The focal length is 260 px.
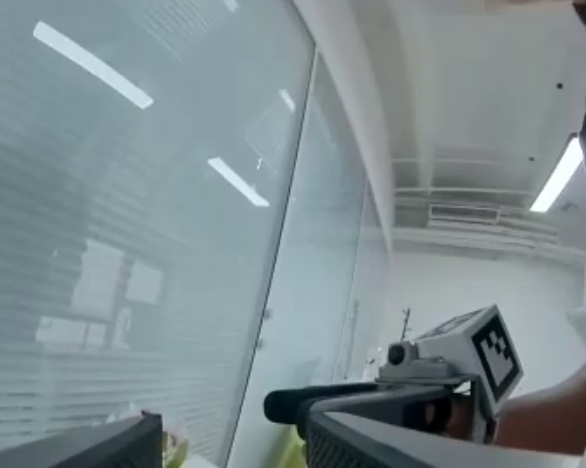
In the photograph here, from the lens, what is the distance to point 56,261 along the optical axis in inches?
11.43

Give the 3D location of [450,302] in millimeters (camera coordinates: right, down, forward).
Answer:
(2074, 812, 3230)

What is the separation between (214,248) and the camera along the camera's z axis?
0.60 metres

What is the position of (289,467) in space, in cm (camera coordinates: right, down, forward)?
(3.1, 90.2, 79.2)

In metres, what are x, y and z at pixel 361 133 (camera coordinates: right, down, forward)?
(0.467, -0.680, 1.807)

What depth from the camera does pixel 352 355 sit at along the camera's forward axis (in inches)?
76.60

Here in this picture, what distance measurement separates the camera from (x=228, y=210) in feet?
2.13

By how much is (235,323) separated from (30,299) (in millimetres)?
497

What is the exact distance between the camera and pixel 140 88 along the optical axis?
425mm

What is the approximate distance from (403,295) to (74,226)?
12.244 ft

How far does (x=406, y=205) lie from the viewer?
143.33 inches

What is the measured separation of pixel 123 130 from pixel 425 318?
3727 millimetres

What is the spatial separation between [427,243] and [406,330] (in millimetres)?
1233

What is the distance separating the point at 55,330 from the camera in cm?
27.4

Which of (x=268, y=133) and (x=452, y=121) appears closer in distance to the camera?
(x=268, y=133)

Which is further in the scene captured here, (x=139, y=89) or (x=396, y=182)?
(x=396, y=182)

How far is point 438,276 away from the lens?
134.72 inches

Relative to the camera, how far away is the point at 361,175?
1.86 m

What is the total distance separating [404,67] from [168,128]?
8.036 feet

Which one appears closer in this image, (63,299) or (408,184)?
(63,299)

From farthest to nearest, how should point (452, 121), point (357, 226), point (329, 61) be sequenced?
point (452, 121)
point (357, 226)
point (329, 61)

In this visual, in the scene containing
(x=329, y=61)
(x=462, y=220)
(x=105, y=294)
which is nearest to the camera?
(x=105, y=294)

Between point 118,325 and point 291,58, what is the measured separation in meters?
1.08
